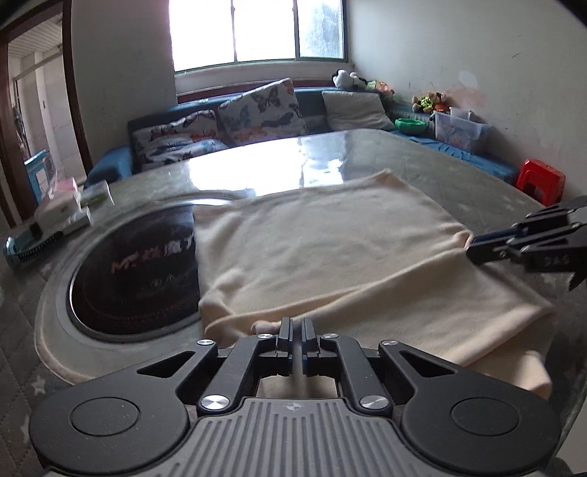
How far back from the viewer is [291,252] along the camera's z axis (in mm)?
249

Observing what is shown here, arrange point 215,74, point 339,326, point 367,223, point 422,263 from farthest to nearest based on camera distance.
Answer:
point 215,74 > point 367,223 > point 422,263 > point 339,326

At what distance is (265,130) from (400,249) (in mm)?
1822

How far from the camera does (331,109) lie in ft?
6.591

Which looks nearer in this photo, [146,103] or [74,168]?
[146,103]

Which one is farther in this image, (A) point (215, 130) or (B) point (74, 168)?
(B) point (74, 168)

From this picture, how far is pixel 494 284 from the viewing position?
0.189 m

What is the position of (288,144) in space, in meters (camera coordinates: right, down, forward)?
(-0.015, -0.250, 0.565)

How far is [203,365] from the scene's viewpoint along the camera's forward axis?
0.084 metres

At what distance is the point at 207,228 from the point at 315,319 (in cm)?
17.5

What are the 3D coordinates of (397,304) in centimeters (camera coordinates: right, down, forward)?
(7.3, 3.2, 18.4)

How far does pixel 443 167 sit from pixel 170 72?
1983mm

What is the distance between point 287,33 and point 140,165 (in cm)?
218.5

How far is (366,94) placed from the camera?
2.034 metres

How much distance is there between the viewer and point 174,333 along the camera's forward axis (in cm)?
18.8

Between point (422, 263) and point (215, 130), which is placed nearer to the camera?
point (422, 263)

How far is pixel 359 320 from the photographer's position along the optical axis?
0.580 feet

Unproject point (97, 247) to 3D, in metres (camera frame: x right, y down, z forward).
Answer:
(-0.255, -0.015, 0.287)

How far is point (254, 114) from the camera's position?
1.743 metres

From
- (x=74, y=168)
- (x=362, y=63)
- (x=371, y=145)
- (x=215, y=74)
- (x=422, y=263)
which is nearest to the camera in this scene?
(x=422, y=263)

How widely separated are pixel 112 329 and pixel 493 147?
239.6 cm

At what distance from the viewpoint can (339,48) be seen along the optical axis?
2520mm

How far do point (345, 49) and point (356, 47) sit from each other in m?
0.169
